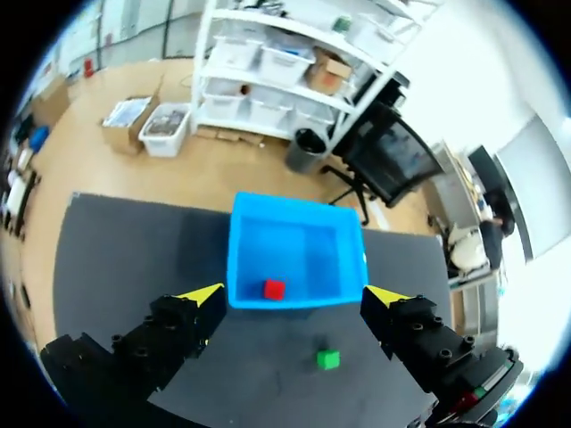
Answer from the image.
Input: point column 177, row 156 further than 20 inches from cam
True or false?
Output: True.
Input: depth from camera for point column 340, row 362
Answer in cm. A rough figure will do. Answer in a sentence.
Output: Relative to the camera, point column 340, row 362 sits at a depth of 28 centimetres.
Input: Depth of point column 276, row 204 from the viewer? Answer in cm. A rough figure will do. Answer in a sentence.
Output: The distance between the lens and point column 276, row 204 is 31 centimetres.
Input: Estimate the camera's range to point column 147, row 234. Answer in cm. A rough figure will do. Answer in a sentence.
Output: Point column 147, row 234 lies at roughly 25 centimetres from the camera.
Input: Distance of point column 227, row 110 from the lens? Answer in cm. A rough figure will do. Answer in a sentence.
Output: The camera sees point column 227, row 110 at a depth of 109 centimetres.
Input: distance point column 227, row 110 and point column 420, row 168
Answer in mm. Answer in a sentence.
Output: From point column 227, row 110 to point column 420, row 168 it is 1266 millimetres.
